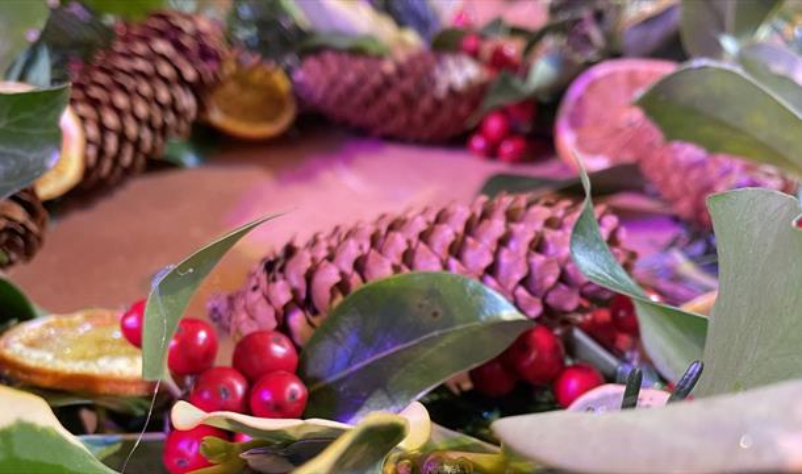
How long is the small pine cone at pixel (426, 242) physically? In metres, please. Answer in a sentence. The estimated length of the small pine cone at pixel (426, 242) is 0.10 m.
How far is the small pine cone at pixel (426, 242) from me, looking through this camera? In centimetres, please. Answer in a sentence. The range from the camera to the small pine cone at pixel (426, 242) is 31 cm.
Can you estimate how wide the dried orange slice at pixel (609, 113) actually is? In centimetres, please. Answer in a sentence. The width of the dried orange slice at pixel (609, 113) is 5 cm.
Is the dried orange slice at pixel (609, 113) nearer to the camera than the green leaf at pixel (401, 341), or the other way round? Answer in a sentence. Comparing the green leaf at pixel (401, 341) and the dried orange slice at pixel (609, 113), the smaller distance from the camera belongs to the green leaf.
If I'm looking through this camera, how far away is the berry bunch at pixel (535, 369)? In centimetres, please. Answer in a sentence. The range from the camera to the berry bunch at pixel (535, 369) is 30 cm.
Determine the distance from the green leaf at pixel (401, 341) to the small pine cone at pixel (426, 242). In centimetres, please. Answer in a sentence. The straight-line distance between the green leaf at pixel (401, 341) and the small pine cone at pixel (426, 242) is 4 cm.
